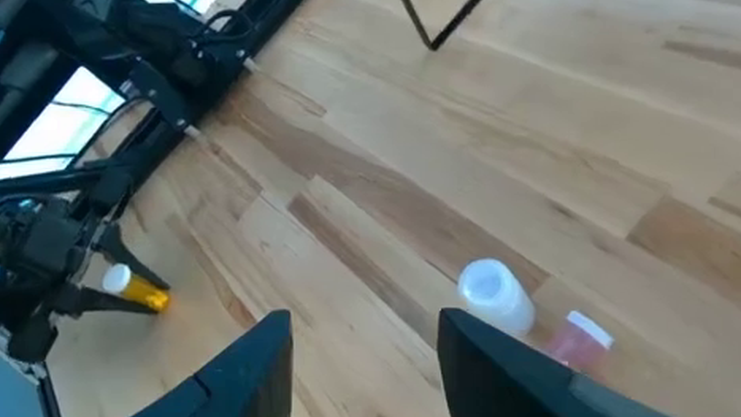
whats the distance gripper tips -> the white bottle My estimate: 19.6 cm.
